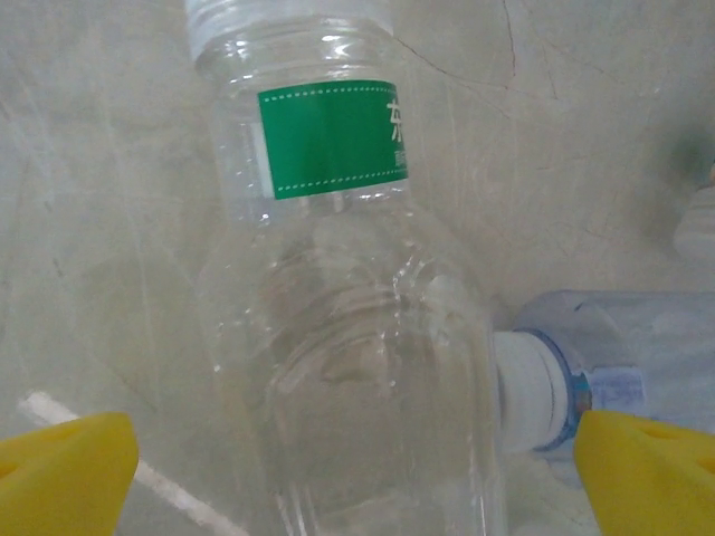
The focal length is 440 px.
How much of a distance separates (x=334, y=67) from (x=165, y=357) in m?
0.09

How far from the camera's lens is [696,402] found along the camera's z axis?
4.28 inches

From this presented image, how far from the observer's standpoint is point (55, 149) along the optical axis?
0.348 feet

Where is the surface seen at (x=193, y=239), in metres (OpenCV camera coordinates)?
(-0.043, -0.008, 0.119)

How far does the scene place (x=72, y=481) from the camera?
72 millimetres

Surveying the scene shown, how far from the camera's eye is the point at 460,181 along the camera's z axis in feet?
0.45

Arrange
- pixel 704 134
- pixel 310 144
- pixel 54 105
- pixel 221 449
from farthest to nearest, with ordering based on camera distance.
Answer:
pixel 704 134, pixel 221 449, pixel 54 105, pixel 310 144

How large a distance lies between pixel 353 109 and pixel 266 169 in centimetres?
1.9

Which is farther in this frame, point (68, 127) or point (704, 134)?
point (704, 134)

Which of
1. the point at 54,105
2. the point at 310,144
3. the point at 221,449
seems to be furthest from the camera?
the point at 221,449

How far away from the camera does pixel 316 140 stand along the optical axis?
0.08 meters

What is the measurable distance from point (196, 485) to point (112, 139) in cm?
10.2

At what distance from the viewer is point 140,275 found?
11.7 centimetres

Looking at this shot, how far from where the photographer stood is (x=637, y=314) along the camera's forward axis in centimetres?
12.0

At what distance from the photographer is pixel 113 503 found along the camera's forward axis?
0.09 m

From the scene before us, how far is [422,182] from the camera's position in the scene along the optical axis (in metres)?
0.13

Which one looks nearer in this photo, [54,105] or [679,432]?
[679,432]

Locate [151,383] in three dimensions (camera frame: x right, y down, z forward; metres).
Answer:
(-0.056, 0.032, 0.123)

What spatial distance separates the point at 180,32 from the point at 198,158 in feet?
0.10

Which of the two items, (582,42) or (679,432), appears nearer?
(679,432)

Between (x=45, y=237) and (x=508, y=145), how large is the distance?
0.13 meters

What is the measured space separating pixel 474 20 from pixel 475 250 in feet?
0.23

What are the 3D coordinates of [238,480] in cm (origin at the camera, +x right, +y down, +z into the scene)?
(-3.5, 6.6, 13.5)
